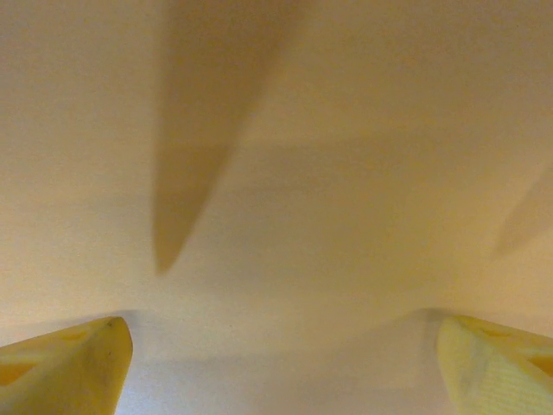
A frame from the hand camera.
Operator: Give me the direct distance from the surface at x=192, y=388 to the paper seen at x=276, y=173. (Unit: centimetres) Answer in a sentence.
Robot: The surface at x=192, y=388 and the paper seen at x=276, y=173 are 8.0 centimetres apart.
Operator: Estimate the camera's range to the surface at x=480, y=177. (Unit: centimetres) Answer in a sentence.
Robot: In this image, the depth of the surface at x=480, y=177 is roughly 8.2 centimetres.
Operator: How far would I have to move to get from the surface at x=98, y=368 to the surface at x=378, y=164 in a straight line? (Unit: centimetres) Answer in a sentence.
Robot: From the surface at x=98, y=368 to the surface at x=378, y=164 it is 8.2 centimetres.
Operator: Tell me how far into the scene the paper seen at x=276, y=173 sits, measured from the camera. (Unit: centimetres) Answer in a sentence.
Robot: The paper seen at x=276, y=173 has a depth from the camera of 8.2 centimetres.
Operator: From the camera, how far is the surface at x=378, y=164? (Unit: centimetres) Answer in a sentence.
Robot: The camera sees the surface at x=378, y=164 at a depth of 8.1 centimetres.
Operator: Can you tell how far the surface at x=278, y=328 is from the camera? (Unit: centimetres) Answer in a sentence.
Robot: In camera coordinates, the surface at x=278, y=328 has a depth of 10.2 centimetres.
Operator: Given 4 centimetres, is the surface at x=390, y=57 nearer the camera than that?
Robot: No
Operator: Less than 4.5 centimetres from the camera: is that where the surface at x=98, y=368 is?
Robot: No
